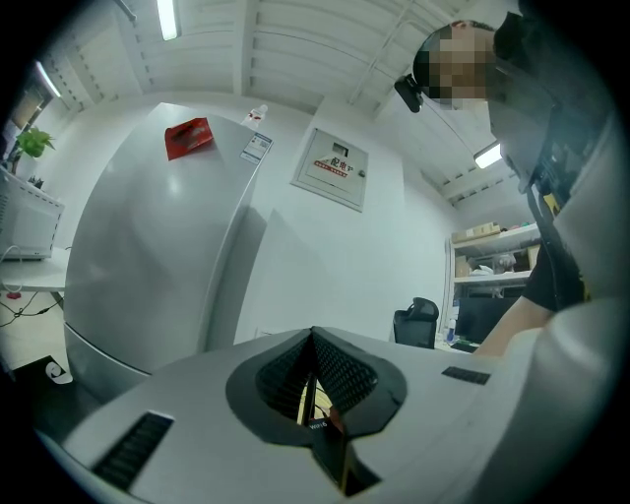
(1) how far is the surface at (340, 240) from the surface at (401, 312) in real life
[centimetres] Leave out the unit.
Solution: 65.4
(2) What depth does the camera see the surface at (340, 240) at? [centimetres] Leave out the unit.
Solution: 81.8
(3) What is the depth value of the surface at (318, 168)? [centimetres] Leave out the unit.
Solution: 85.5
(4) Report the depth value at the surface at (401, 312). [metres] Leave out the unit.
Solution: 0.884
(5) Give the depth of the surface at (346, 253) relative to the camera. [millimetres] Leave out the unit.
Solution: 817
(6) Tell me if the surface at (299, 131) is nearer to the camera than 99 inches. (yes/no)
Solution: yes
